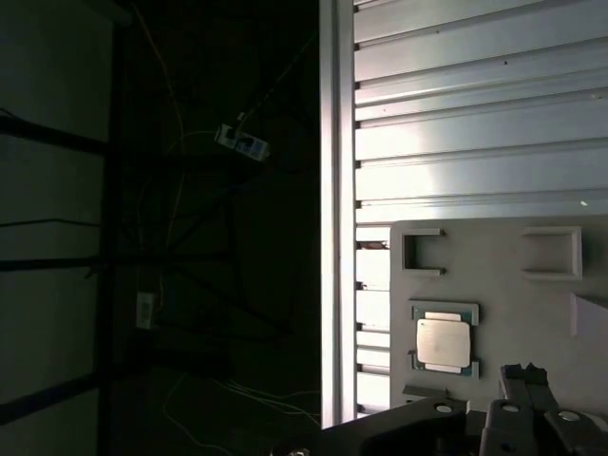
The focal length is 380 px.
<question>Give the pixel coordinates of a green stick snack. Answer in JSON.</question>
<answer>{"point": null}</answer>
<question>How far is it from pixel column 329, row 323 over to pixel column 380, row 180? Measure in mm. Answer in JSON.</question>
<answer>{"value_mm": 127}</answer>
<question>For this image, determine the depth of pixel column 357, row 331. Measure in mm. Answer in JSON.</question>
<answer>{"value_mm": 316}</answer>
<question>Any cpu in view? Answer in JSON.</question>
<answer>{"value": true}</answer>
